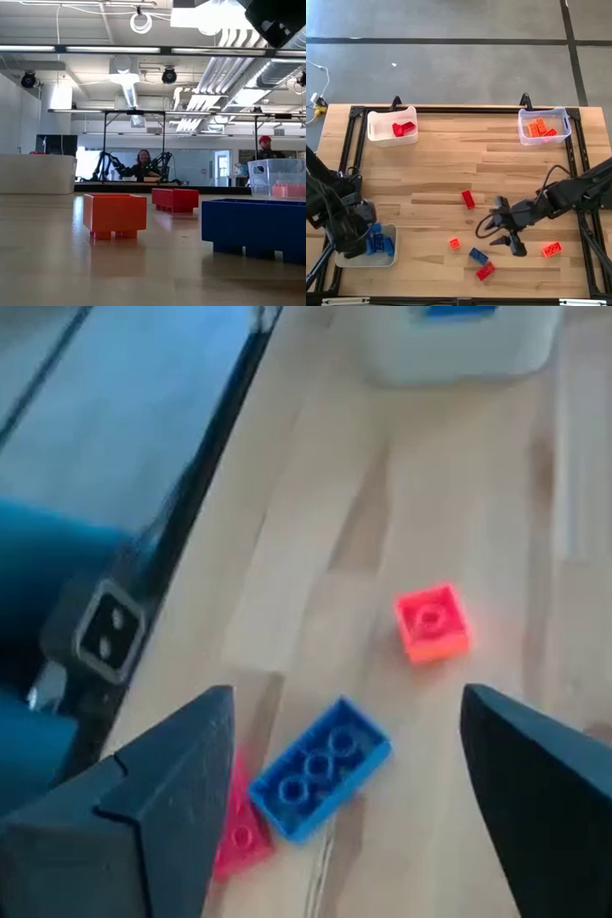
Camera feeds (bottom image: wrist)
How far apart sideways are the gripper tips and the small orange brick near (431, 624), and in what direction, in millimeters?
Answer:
Right by 54 mm
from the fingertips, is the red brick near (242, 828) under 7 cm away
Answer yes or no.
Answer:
No
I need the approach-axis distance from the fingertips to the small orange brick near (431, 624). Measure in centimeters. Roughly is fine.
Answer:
Approximately 16 cm
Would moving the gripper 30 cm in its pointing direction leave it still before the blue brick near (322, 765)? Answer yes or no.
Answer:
No
